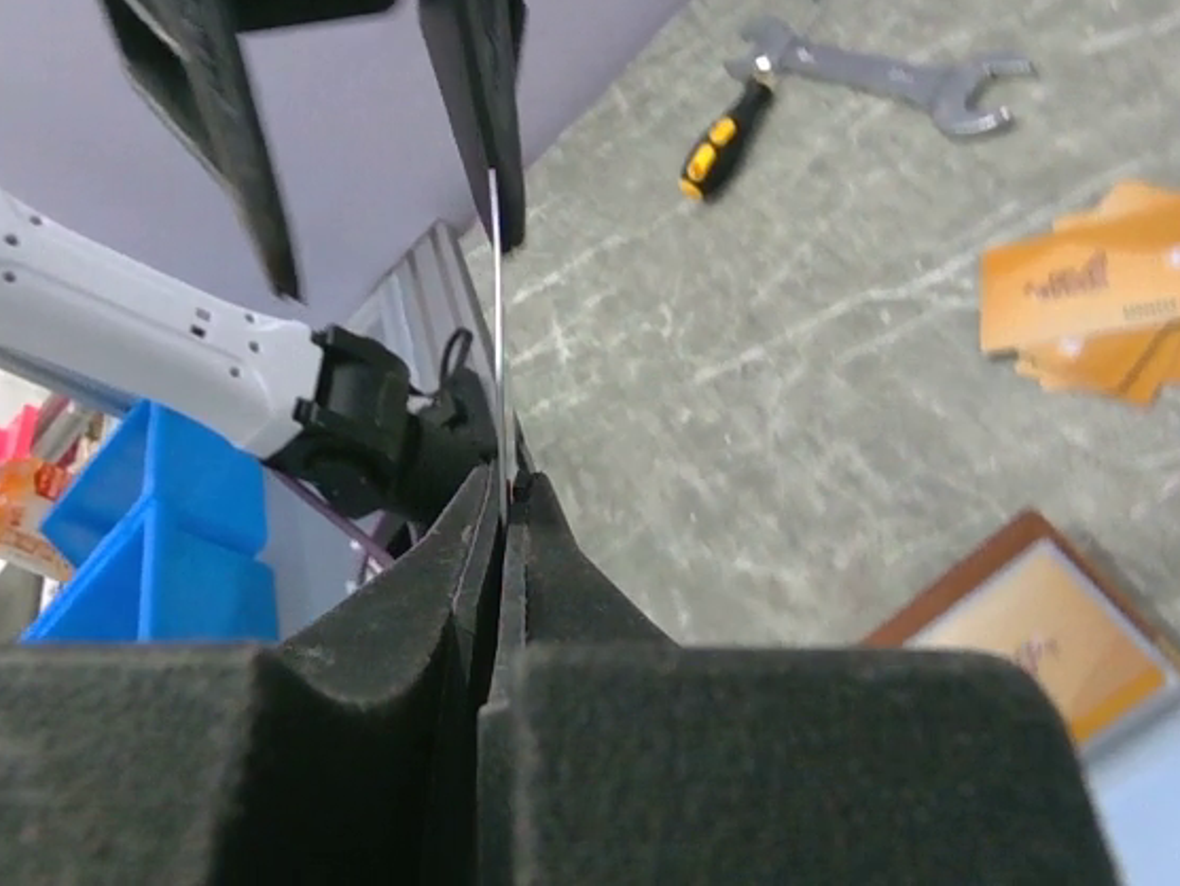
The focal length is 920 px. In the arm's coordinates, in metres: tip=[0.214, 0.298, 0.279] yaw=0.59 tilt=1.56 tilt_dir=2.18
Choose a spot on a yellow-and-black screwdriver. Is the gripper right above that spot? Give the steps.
Yellow-and-black screwdriver: pixel (719, 153)
Spot straight below the gripper: (1072, 807)
Gap right in the picture ≈ -0.069 m
Gap up in the picture ≈ 0.375 m
Picture right, in the arm's axes = (cos(yaw), sin(yaw)) = (cos(0.59), sin(0.59)) = (0.831, 0.556)
Picture up, in the arm's axes = (-sin(yaw), cos(yaw)) = (-0.556, 0.831)
Move = gap right × picture right + gap up × picture up = -0.069 × (0.831, 0.556) + 0.375 × (-0.556, 0.831) = (-0.266, 0.273) m
Goal = tip + move = (0.214, 0.298) + (-0.266, 0.273) = (-0.052, 0.571) m
Distance to move = √((-0.266)² + 0.273²) = 0.381 m
Lined up (within 0.02 m)? 0.381 ≥ 0.02, so no
